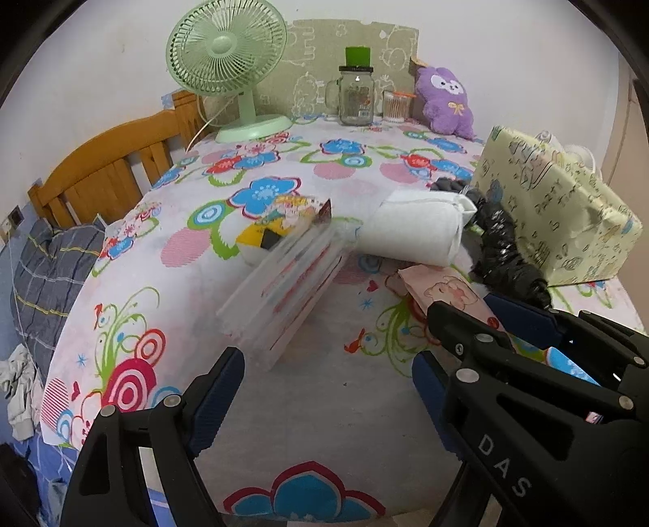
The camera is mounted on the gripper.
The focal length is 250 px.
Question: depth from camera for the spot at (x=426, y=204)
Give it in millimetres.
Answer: 164

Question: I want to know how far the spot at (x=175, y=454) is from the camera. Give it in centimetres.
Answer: 4.6

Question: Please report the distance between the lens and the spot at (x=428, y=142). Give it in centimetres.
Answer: 39.4

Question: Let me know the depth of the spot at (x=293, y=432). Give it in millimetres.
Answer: 110

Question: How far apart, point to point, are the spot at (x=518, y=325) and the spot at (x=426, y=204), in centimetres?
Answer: 10.4

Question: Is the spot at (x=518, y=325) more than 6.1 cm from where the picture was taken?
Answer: Yep

